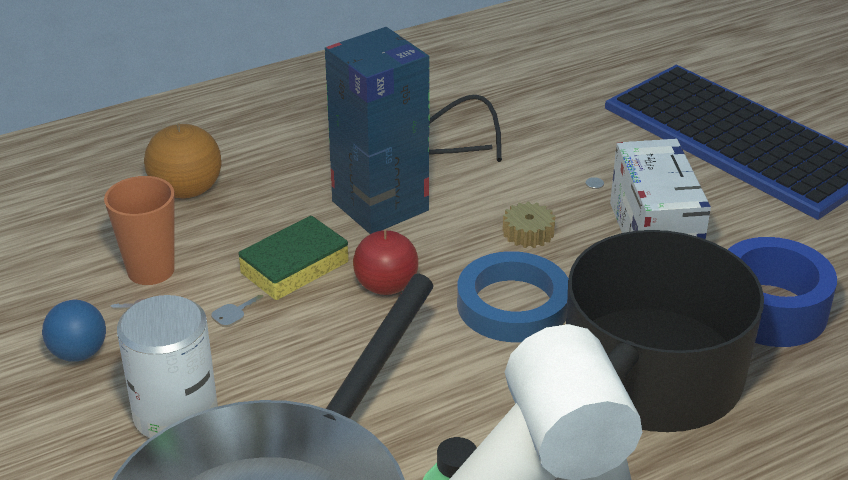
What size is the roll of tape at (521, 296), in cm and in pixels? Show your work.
Actual size ≈ 10.4 cm
Edges: (457, 296), (566, 296)
Apparent size = 566 - 457 = 109 px
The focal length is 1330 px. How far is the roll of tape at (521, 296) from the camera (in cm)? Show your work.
Distance = focal length * actual size / apparent size = 1330 * 10.4 / 109 = 126.9 cm
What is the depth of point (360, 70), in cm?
127.6
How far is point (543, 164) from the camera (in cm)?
148.6
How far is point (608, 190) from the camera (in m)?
1.45
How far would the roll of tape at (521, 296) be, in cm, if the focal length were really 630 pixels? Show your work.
Distance = focal length * actual size / apparent size = 630 * 10.4 / 109 = 60.1 cm
